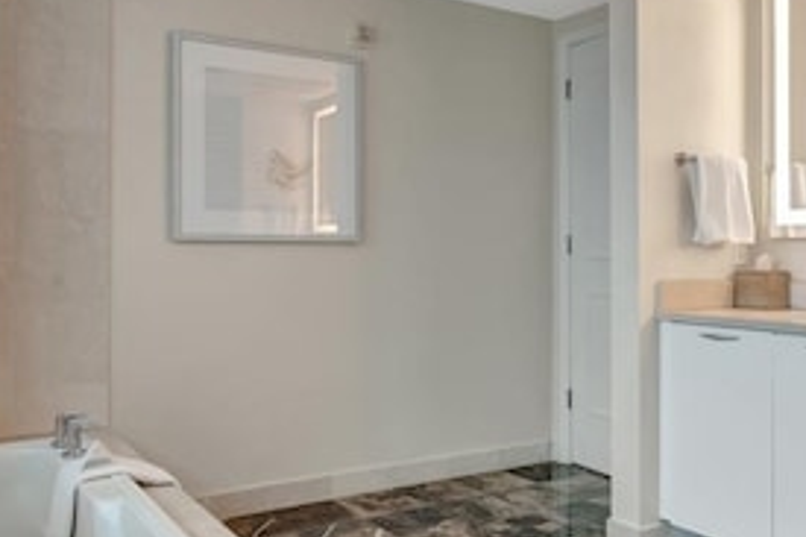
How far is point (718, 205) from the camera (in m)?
2.959
